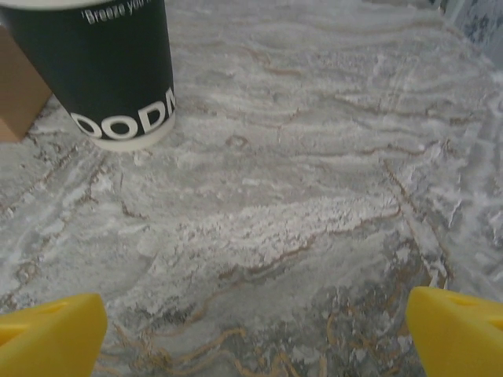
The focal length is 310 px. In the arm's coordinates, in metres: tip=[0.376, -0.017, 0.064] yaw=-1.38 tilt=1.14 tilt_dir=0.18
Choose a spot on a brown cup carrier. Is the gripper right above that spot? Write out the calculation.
Brown cup carrier: pixel (25, 93)
Going straight down, the gripper lands at: (254, 344)
Gap right in the image ≈ -0.152 m
Gap up in the image ≈ 0.152 m
Image right, in the arm's axes = (cos(yaw), sin(yaw)) = (cos(-1.38), sin(-1.38)) = (0.190, -0.982)
Image up, in the arm's axes = (-sin(yaw), cos(yaw)) = (0.982, 0.190)
Move = gap right × image right + gap up × image up = -0.152 × (0.190, -0.982) + 0.152 × (0.982, 0.190) = (0.120, 0.178) m
New position = tip + move = (0.376, -0.017) + (0.120, 0.178) = (0.496, 0.161) m
Distance to move = √(0.120² + 0.178²) = 0.215 m
Lined up (within 0.02 m)? 0.215 ≥ 0.02, so no
